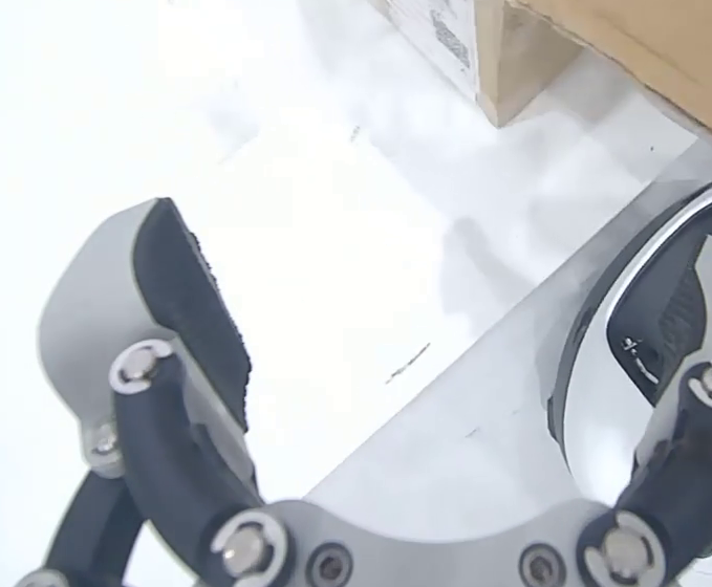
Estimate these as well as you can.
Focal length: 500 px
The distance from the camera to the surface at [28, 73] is 37.5cm.
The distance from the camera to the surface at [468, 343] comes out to 30.8cm.
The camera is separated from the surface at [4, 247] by 38.6cm.
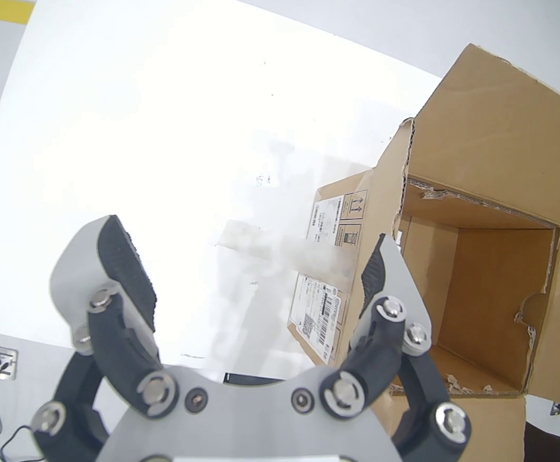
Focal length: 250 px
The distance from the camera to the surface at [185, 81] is 36.3cm.
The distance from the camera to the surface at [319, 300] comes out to 32.9cm.
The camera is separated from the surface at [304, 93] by 41.4cm.
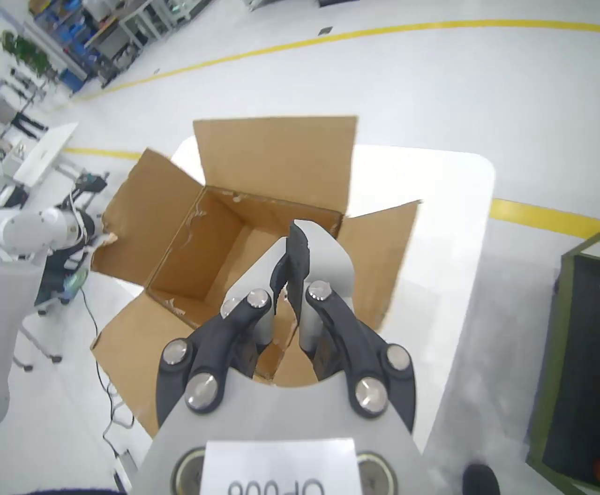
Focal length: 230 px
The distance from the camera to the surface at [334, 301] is 8.5cm.
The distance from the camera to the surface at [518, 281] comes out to 77.6cm.
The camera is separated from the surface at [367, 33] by 167.1cm.
